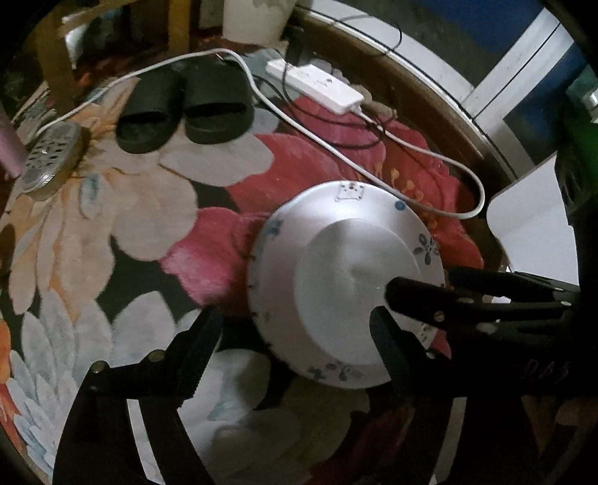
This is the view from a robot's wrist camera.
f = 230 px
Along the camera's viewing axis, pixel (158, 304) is 18.6 centimetres out.
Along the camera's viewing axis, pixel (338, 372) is 16.3 centimetres out.
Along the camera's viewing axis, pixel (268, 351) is 19.9 centimetres out.
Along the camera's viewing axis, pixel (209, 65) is 29.6 centimetres out.
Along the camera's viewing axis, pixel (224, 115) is 25.6 centimetres out.
